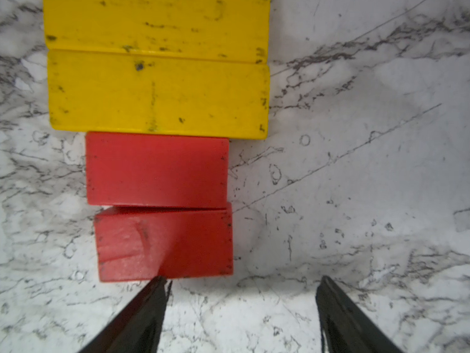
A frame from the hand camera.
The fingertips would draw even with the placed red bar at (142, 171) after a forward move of 18mm.
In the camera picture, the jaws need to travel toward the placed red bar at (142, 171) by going up.
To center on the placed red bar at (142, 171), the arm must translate left.
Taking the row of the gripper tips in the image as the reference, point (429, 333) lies below it.
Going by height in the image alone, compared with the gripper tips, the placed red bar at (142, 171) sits higher.
